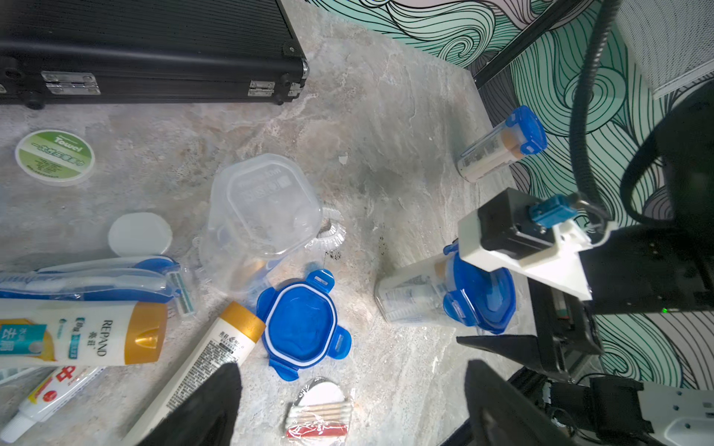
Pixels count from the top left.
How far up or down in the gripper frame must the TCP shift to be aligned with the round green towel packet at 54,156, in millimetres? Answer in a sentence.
In gripper coordinates, the vertical correction needed to align with the round green towel packet at 54,156 is 42 millimetres up.
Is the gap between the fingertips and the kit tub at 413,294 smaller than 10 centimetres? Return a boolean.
False
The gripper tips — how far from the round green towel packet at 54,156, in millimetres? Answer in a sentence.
Right now, the round green towel packet at 54,156 is 308 millimetres from the gripper tips.
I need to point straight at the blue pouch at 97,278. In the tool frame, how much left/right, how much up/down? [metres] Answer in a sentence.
To center the blue pouch at 97,278 on the tool axis, the gripper moves 0.195 metres to the left and 0.030 metres down.
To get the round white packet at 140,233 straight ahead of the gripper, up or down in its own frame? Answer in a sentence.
For pointing at the round white packet at 140,233, the required vertical shift in gripper coordinates is down.
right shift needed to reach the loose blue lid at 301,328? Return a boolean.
False
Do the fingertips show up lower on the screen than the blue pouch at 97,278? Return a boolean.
True.
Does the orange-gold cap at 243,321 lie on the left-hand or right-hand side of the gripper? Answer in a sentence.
Relative to the gripper, the orange-gold cap at 243,321 is on the left.
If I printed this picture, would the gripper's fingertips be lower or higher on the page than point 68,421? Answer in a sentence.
The gripper's fingertips are higher in the picture.
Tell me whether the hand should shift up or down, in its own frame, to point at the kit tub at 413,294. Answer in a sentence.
For pointing at the kit tub at 413,294, the required vertical shift in the gripper's frame is down.
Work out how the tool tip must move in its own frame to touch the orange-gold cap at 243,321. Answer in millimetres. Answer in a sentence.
In gripper coordinates, the offset from the fingertips to the orange-gold cap at 243,321 is 104 millimetres to the left, 96 millimetres down and 115 millimetres forward.
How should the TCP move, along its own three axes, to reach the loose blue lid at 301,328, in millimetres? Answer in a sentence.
The fingertips will meet the loose blue lid at 301,328 after a gripper-frame move of 57 millimetres to the left, 136 millimetres down and 143 millimetres forward.
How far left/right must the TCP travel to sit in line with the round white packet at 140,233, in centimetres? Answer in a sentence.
The side-to-side move that centers the gripper on the round white packet at 140,233 is 19.7 centimetres to the left.
